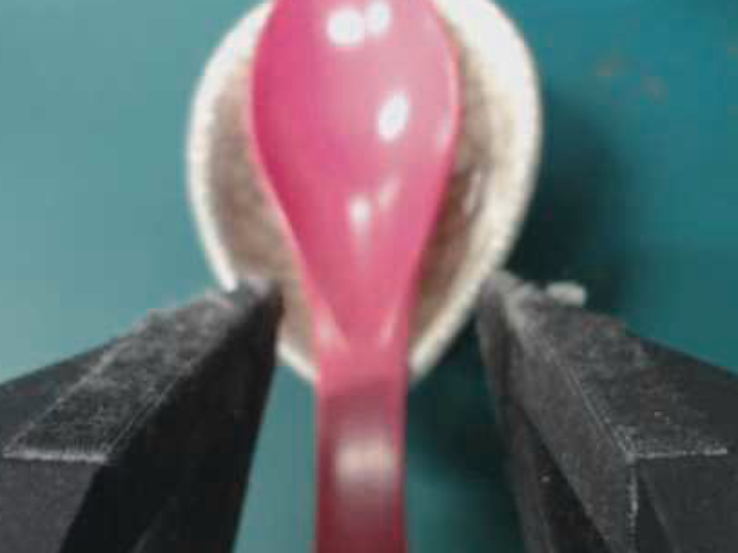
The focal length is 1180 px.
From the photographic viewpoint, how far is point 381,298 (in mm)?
187

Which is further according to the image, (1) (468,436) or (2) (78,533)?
(1) (468,436)

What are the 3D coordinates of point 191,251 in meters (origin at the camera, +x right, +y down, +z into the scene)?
(-0.035, -0.005, 0.233)

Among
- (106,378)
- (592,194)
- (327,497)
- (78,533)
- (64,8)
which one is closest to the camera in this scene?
(78,533)

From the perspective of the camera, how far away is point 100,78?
26.1 centimetres

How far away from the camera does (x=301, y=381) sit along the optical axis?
0.214 meters

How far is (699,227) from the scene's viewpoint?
0.723ft

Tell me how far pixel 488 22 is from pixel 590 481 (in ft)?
0.390

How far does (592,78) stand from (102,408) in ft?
0.512

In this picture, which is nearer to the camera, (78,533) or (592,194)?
(78,533)

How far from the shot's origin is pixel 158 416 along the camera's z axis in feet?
0.385

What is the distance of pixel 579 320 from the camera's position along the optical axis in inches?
5.59

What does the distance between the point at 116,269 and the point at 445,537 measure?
3.36 inches

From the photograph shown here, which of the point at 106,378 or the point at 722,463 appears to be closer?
the point at 722,463

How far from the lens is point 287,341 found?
191 mm

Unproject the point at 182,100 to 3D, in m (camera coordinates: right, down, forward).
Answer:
(-0.040, -0.038, 0.254)

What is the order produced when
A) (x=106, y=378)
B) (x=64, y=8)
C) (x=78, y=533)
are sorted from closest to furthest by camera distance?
(x=78, y=533) → (x=106, y=378) → (x=64, y=8)

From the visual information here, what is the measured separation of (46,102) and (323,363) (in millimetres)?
114

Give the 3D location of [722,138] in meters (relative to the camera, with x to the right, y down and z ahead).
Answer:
(0.070, -0.027, 0.231)

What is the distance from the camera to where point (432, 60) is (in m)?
0.208

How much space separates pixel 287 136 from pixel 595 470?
112mm

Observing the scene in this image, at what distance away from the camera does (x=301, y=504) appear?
0.202 metres

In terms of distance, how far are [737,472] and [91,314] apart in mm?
156
